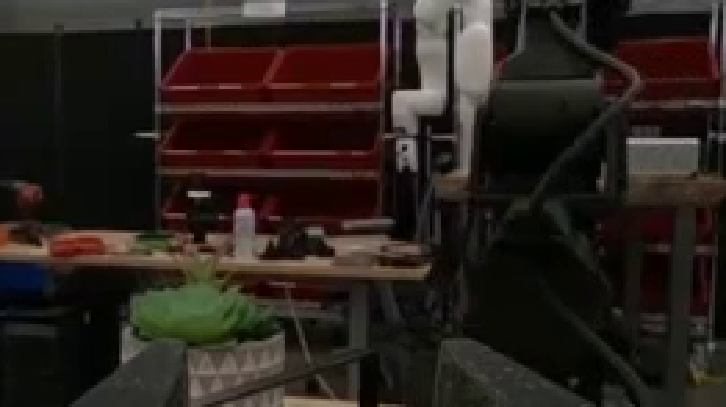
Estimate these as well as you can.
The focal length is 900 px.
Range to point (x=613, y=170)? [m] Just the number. 0.501
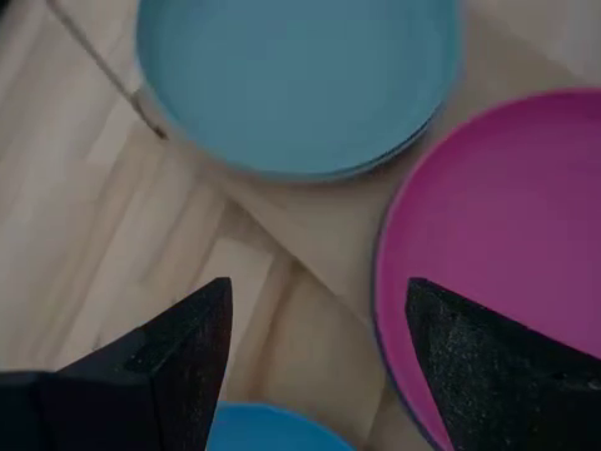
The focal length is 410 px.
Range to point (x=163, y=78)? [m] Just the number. 0.237
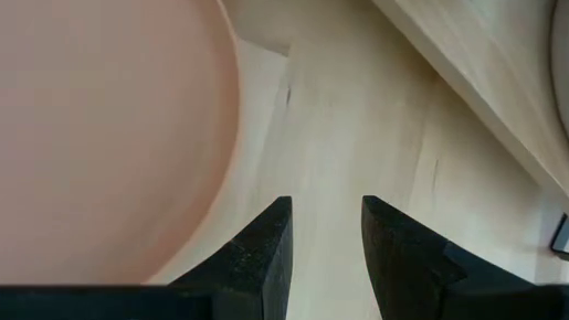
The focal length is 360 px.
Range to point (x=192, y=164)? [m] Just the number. 0.169
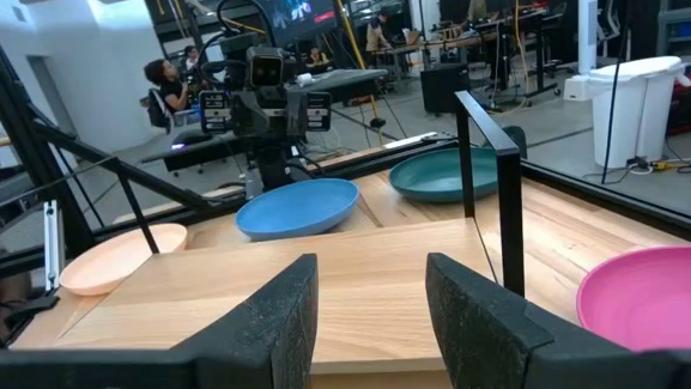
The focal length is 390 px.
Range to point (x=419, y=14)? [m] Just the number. 4.309
